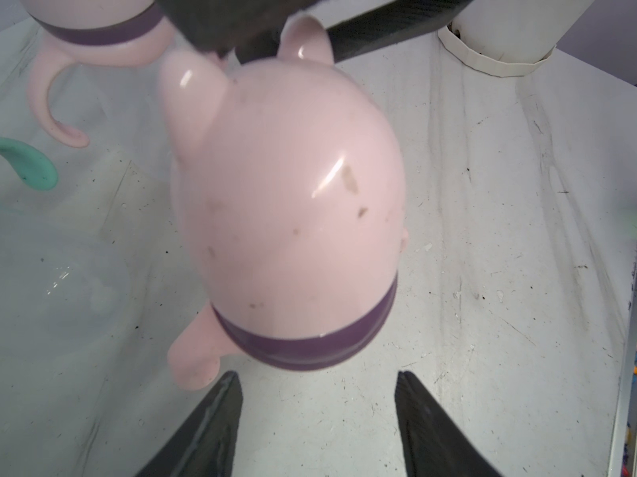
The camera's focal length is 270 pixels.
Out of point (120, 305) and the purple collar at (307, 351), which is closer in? The nearer one is the purple collar at (307, 351).
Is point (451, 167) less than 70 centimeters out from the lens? yes
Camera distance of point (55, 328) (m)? It's 0.205 meters away.
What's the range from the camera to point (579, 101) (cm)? The depth is 35.3 centimeters.
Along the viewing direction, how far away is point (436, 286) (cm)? Roughly 24.0 centimeters.
